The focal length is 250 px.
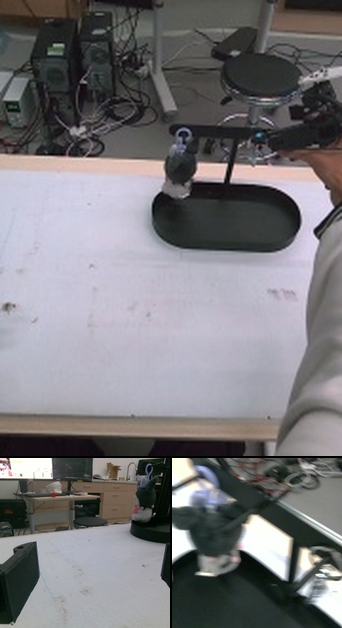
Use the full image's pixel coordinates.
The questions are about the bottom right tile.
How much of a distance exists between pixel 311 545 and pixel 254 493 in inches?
2.39

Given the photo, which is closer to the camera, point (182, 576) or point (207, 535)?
point (207, 535)

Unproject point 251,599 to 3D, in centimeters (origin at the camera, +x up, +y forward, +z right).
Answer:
(-7.6, 34.4, -0.7)

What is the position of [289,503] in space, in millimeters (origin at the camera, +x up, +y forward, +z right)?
(220, 1367, 181)

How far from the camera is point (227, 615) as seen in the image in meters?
0.331

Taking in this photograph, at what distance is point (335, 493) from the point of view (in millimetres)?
1405

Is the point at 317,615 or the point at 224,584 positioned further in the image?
the point at 224,584

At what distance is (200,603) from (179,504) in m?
0.197

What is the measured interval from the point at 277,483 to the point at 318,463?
33.3 centimetres

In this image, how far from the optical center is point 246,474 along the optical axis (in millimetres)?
1493

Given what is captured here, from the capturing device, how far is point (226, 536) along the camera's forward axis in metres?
0.266

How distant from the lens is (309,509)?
1342mm

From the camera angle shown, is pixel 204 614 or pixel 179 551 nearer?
pixel 204 614

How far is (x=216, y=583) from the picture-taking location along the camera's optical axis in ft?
1.174

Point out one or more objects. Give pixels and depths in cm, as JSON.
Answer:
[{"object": "plush toy", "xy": [210, 534], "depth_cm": 26.0}]

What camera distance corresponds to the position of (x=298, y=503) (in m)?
1.366

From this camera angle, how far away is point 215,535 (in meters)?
0.261

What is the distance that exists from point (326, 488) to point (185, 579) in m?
1.237
